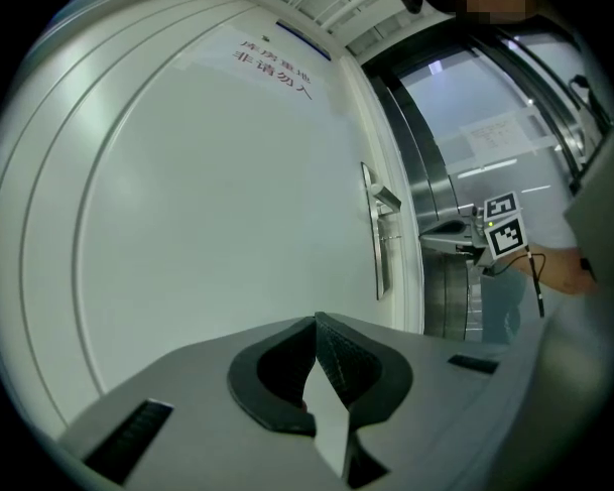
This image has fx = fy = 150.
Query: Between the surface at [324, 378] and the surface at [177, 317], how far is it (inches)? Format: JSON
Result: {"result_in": 8.1}
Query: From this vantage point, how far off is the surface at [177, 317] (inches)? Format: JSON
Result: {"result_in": 3.9}
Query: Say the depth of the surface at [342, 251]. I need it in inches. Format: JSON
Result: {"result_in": 9.7}
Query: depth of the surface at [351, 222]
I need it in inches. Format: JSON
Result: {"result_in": 10.9}
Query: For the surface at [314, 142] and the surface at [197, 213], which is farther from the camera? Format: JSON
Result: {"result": "surface at [314, 142]"}
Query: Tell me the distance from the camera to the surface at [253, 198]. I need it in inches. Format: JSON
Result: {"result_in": 6.2}
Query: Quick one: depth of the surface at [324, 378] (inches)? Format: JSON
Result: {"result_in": 7.1}
